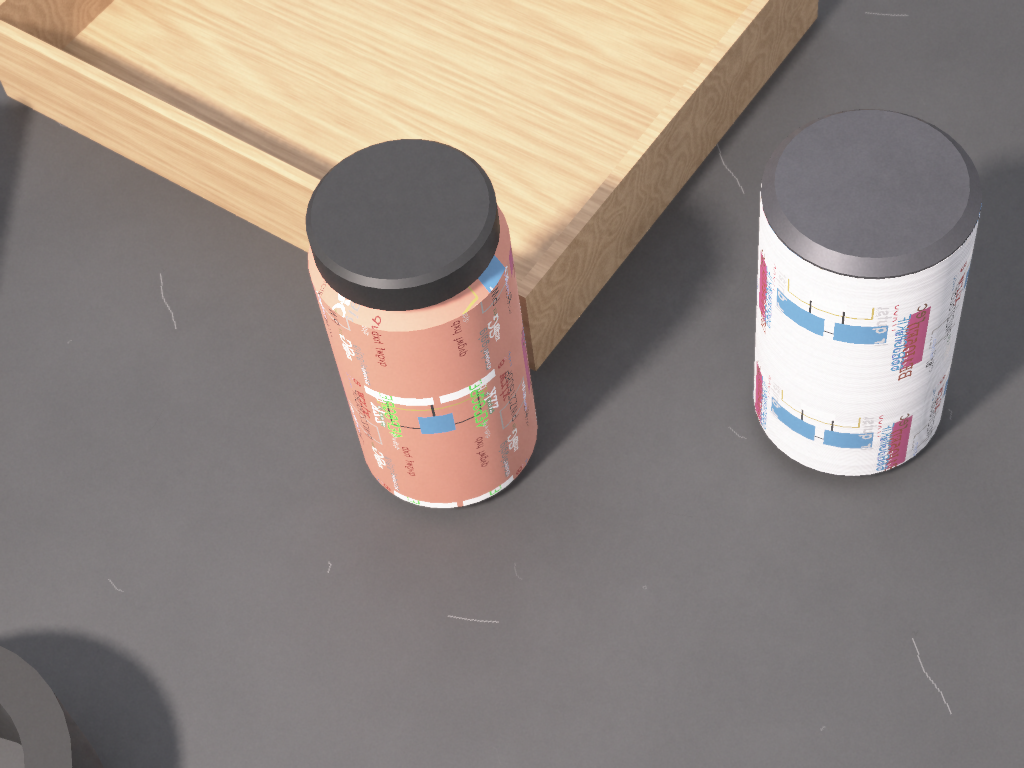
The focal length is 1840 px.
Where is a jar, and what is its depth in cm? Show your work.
Position in the image: (424, 320)
Edges: (329, 337), (520, 309)
Size in pixels = √((520 − 329)² + (337 − 309)²) = 193 px
Actual size ≈ 6.1 cm
Distance = focal length × actual size ÷ size in pixels = 1840 × 6.1 ÷ 193 = 58.2 cm
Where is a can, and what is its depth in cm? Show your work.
Position in the image: (860, 287)
Edges: (758, 273), (960, 311)
Size in pixels = √((960 − 758)² + (311 − 273)²) = 206 px
Actual size ≈ 6.4 cm
Distance = focal length × actual size ÷ size in pixels = 1840 × 6.4 ÷ 206 = 57.2 cm
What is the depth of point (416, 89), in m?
0.753
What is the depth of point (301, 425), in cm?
67.0
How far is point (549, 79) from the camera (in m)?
0.750
